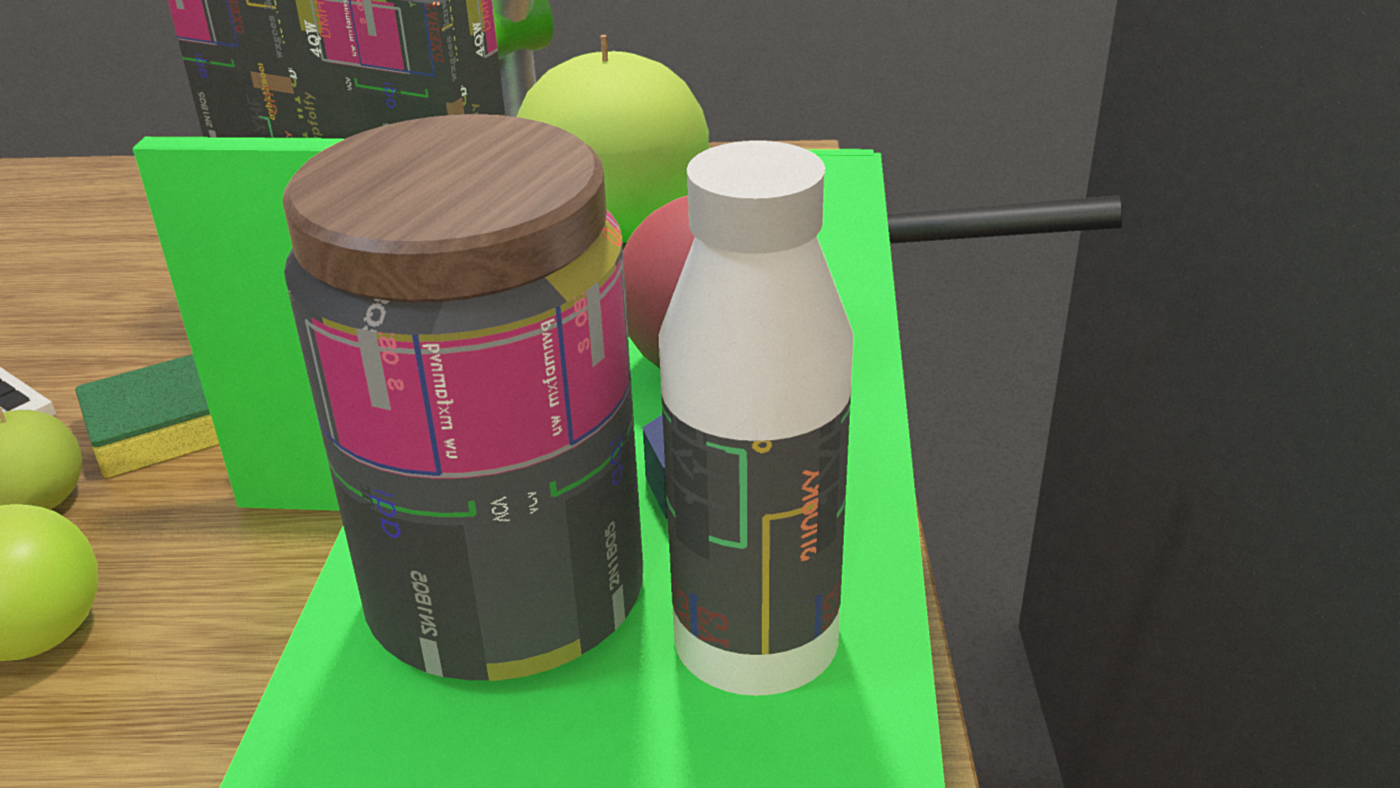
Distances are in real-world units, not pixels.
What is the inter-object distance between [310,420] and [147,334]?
30.0cm

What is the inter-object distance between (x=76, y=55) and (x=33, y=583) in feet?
10.98

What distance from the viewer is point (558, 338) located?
290mm

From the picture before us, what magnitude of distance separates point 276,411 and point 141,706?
0.584ft

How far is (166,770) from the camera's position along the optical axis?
626 millimetres

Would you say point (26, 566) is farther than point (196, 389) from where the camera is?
No

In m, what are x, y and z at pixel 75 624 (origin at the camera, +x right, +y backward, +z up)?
(-0.333, -0.683, -0.123)

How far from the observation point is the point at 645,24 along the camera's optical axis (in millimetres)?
3625

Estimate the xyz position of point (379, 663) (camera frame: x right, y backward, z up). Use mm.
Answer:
(-88, -352, -74)

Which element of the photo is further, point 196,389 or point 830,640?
point 196,389

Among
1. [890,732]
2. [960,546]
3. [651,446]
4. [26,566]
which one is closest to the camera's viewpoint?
[890,732]

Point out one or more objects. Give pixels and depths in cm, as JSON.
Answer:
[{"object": "jar", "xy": [472, 387], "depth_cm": 28.6}, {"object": "bottle", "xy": [756, 424], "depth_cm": 29.0}]

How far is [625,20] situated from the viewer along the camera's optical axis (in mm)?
3659

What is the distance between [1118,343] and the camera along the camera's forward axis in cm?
119.4

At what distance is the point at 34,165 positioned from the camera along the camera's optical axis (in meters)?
1.24

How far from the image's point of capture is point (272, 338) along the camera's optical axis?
0.72 metres

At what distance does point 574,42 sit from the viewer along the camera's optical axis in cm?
351.3

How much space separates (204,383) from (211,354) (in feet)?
0.07
